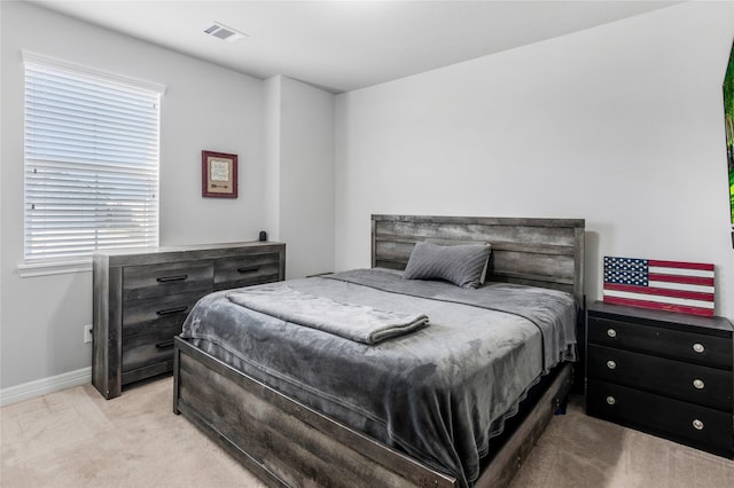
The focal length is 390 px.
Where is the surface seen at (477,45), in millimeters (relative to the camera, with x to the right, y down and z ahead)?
(874, -1572, 3100)

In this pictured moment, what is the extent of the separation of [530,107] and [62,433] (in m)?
3.80

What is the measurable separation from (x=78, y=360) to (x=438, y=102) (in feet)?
11.8

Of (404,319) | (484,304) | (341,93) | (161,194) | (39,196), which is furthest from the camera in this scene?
(341,93)

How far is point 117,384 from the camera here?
2.65 m

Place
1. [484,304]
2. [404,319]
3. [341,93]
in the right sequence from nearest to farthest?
1. [404,319]
2. [484,304]
3. [341,93]

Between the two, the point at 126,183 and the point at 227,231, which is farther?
the point at 227,231

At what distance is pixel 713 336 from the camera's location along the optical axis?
208 cm

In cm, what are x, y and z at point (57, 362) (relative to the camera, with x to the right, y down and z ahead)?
(-219, 84, 278)

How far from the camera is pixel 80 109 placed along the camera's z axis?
2.85m

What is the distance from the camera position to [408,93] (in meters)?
3.85

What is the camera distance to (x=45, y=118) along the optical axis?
2.69 metres

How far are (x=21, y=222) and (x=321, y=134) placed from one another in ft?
8.87

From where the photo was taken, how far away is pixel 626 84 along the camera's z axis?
2.67 meters

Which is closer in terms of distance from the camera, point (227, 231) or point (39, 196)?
point (39, 196)

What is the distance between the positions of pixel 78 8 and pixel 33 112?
2.50 feet

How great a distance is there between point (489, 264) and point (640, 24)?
1.90 metres

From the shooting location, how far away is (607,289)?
2.65 metres

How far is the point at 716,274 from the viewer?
238 cm

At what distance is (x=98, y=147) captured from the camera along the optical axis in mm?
2939

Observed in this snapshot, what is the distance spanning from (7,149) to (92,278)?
0.99 metres

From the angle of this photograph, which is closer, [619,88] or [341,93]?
[619,88]

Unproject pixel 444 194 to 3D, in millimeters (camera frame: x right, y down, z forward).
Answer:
(716, -462, 3631)
